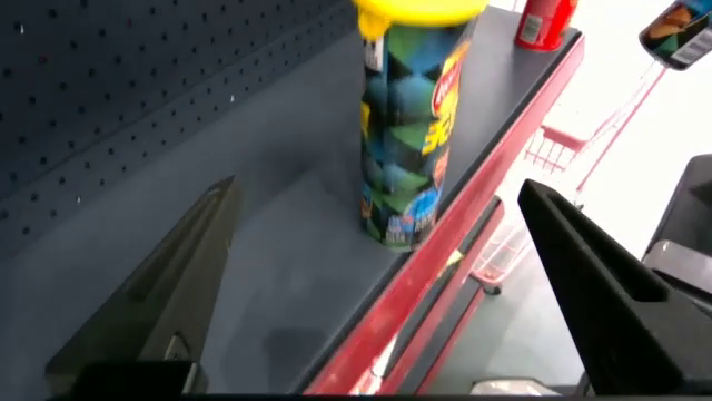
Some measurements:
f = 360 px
Depth to the spot at x=506, y=248, please.
Answer:
Roughly 136.6 centimeters.
Give the depth of the spot at x=197, y=149 relative to the camera.
Answer:
Roughly 42.3 centimeters.
What depth would a depth sensor at the camera report for the spot at x=94, y=55?
Answer:
Roughly 32.3 centimeters.
what depth is the spot at x=347, y=84 at
Answer:
Roughly 50.0 centimeters.
How far does the camera sit from the spot at x=607, y=203?
Answer:
Roughly 157.9 centimeters.
How far apart, point to point, are the spot at x=287, y=109 and the spot at x=197, y=149?
Answer:
Roughly 12.1 centimeters.
How far back from the lens is the spot at x=91, y=197?
Answer:
Roughly 37.5 centimeters.
Need depth of the spot at x=287, y=109 from the camera.
Answer:
Roughly 46.8 centimeters.
